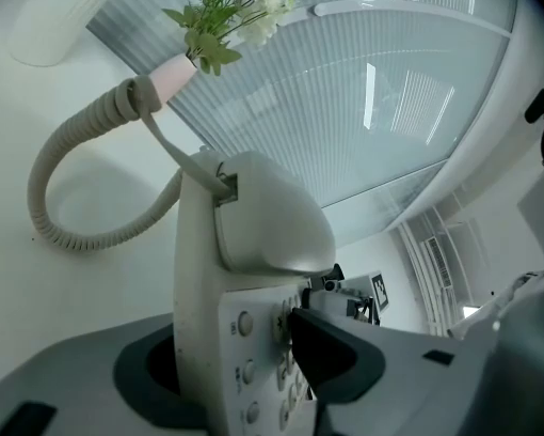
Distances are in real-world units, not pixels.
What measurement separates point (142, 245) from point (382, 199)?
65.63 inches

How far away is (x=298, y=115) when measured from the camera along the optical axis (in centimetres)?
51.9

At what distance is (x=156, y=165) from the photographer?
0.732 feet

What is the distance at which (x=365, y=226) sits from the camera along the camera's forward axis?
78.27 inches

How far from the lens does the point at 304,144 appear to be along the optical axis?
639mm

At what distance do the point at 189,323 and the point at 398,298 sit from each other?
11.931 ft

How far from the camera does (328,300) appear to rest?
0.149 metres

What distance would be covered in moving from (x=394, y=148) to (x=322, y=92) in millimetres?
594

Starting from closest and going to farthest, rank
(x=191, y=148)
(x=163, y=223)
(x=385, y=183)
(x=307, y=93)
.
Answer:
1. (x=163, y=223)
2. (x=191, y=148)
3. (x=307, y=93)
4. (x=385, y=183)

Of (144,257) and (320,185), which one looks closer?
(144,257)

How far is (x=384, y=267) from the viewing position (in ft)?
8.632

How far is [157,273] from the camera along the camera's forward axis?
0.157 m

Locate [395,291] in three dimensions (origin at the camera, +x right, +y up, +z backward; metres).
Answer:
(2.319, -1.277, -2.451)

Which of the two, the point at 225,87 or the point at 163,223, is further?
the point at 225,87

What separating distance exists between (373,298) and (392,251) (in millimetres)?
3363

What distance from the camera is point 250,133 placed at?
53.5 cm

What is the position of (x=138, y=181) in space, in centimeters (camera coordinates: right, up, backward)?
(-18.2, 5.6, -17.8)

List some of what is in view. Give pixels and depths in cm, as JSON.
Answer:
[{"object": "telephone", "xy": [204, 317], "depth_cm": 4.2}]
